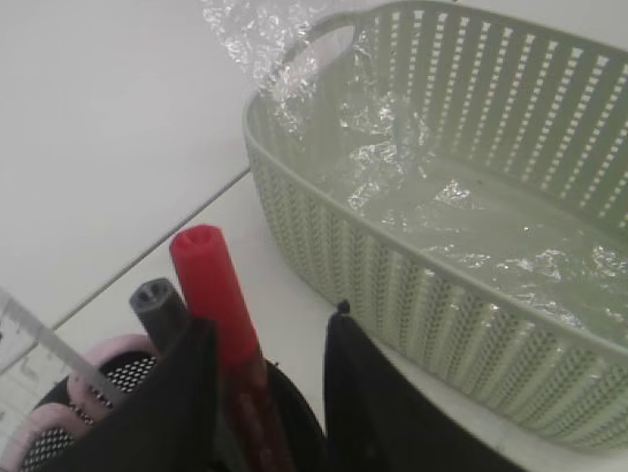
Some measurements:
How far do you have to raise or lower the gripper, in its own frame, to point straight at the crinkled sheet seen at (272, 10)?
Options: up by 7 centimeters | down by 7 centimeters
up by 7 centimeters
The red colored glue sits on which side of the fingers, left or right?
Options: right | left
left
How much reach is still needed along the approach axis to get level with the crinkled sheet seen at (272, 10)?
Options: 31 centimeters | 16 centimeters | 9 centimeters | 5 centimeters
16 centimeters
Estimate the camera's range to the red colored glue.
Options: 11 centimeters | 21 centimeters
11 centimeters
